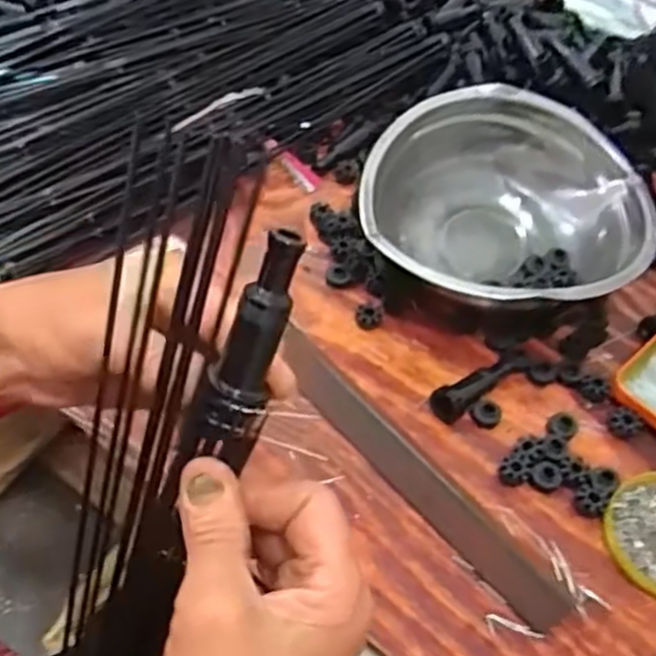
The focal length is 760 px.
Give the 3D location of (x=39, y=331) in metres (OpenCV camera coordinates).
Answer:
(-0.118, 0.002, 0.305)

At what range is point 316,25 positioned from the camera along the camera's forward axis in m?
0.747

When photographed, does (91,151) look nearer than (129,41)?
Yes

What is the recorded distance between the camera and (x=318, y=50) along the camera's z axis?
722mm

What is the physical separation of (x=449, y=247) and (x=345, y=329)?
4.55 inches

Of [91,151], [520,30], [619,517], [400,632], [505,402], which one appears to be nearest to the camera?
[400,632]

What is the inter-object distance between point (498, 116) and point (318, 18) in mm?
232

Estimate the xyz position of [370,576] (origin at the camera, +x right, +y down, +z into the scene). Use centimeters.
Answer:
(2.5, 14.9, 44.8)

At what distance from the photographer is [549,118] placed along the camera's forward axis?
2.033ft

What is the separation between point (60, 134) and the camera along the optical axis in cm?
64.7

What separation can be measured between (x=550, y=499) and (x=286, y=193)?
332 mm

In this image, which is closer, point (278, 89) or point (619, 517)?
point (619, 517)

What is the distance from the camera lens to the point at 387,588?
0.444m

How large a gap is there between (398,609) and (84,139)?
454 mm

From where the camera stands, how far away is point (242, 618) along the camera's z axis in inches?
9.57

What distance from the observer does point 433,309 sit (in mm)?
602

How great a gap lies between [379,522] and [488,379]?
13.2cm

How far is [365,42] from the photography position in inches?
29.02

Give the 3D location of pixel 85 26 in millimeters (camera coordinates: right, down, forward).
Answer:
(-223, -272, 711)

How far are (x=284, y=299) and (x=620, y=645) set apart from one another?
0.320 meters

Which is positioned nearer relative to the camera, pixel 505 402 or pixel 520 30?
pixel 505 402

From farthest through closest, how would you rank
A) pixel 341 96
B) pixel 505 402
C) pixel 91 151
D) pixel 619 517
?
pixel 341 96 → pixel 91 151 → pixel 505 402 → pixel 619 517

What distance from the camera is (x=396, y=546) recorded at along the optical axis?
46.2 cm
